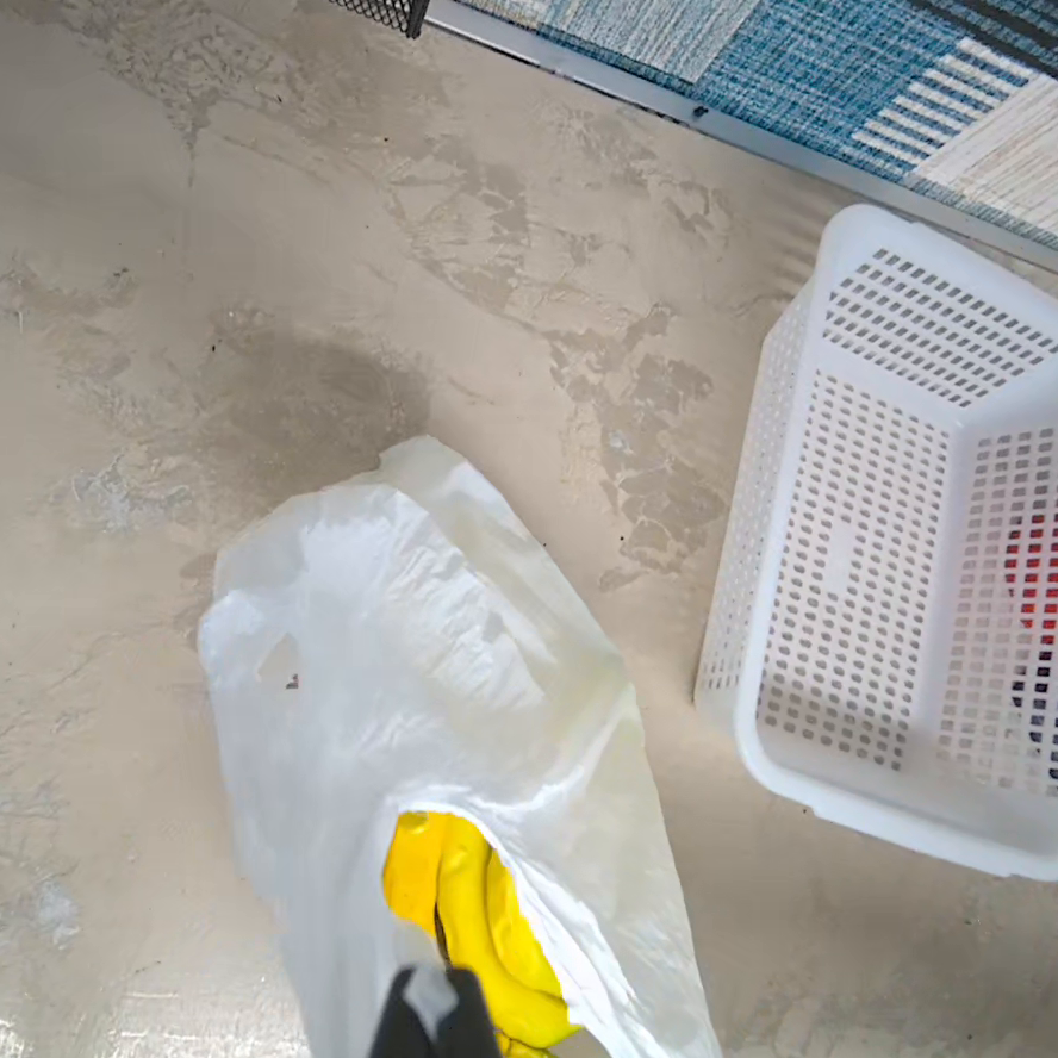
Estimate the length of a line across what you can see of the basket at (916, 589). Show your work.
Physical size ≈ 35.7 cm
Opposite edges: (878, 837), (991, 263)
Size in the image = √((991 − 878)² + (837 − 263)²) = 585 px
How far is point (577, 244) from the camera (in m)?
0.562
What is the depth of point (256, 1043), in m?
0.441
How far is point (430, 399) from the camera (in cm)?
51.7
